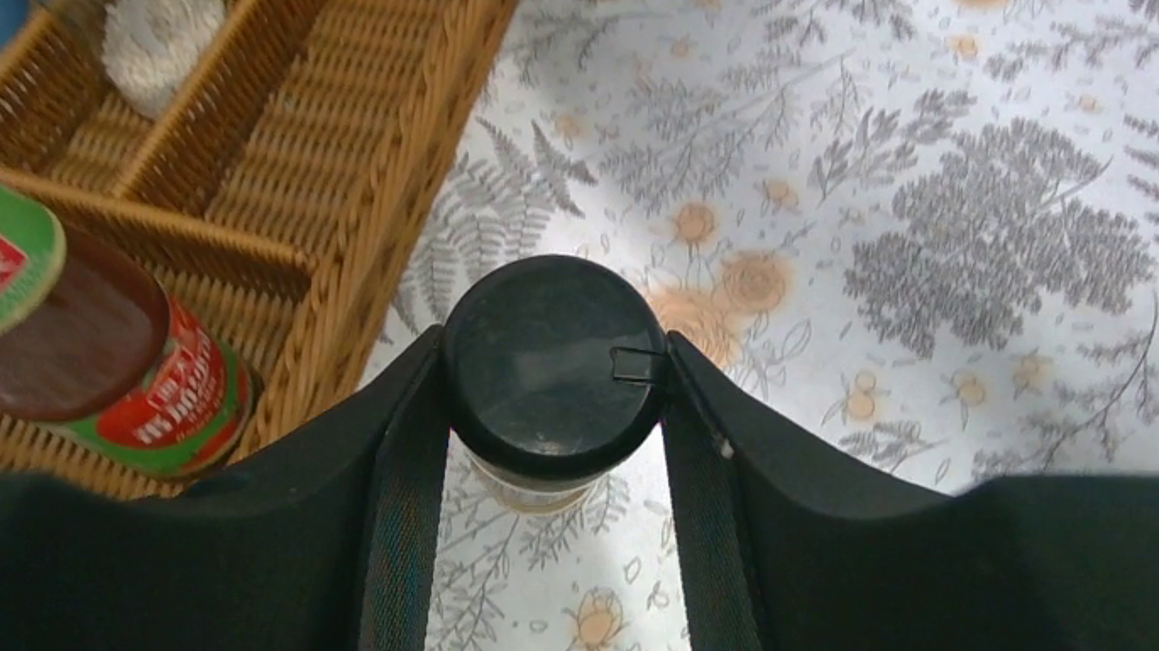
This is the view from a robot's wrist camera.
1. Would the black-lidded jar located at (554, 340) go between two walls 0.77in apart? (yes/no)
no
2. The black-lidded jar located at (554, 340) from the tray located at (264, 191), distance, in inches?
approx. 10.2in
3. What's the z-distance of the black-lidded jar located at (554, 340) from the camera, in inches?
approx. 5.0in
